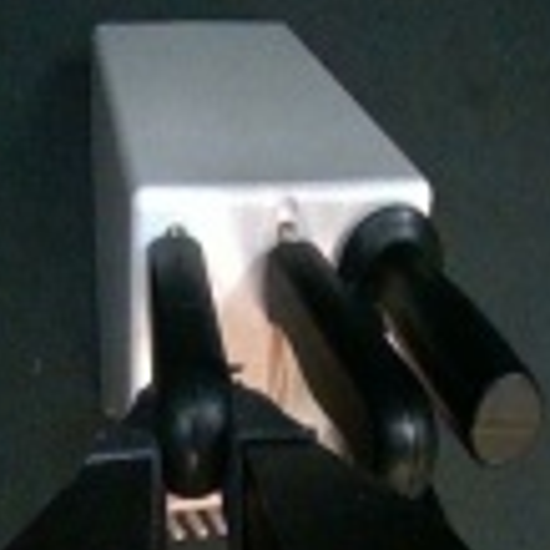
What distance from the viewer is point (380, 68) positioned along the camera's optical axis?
322 millimetres

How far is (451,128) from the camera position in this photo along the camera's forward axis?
0.326 metres

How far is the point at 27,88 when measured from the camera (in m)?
0.293

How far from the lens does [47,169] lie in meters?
0.292

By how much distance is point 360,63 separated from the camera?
0.321 metres

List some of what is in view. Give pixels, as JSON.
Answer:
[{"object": "white knife block", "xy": [259, 133]}, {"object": "outermost handle", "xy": [184, 365]}]

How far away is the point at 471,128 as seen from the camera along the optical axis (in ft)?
1.074

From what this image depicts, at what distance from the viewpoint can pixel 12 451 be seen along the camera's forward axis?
0.278 meters

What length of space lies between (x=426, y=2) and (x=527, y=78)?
0.047m

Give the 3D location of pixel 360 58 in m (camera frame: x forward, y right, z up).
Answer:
(0.321, 0.033, 0.064)

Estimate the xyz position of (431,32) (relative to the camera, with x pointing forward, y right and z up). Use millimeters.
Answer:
(328, 61, 73)

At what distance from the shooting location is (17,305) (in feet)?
0.932
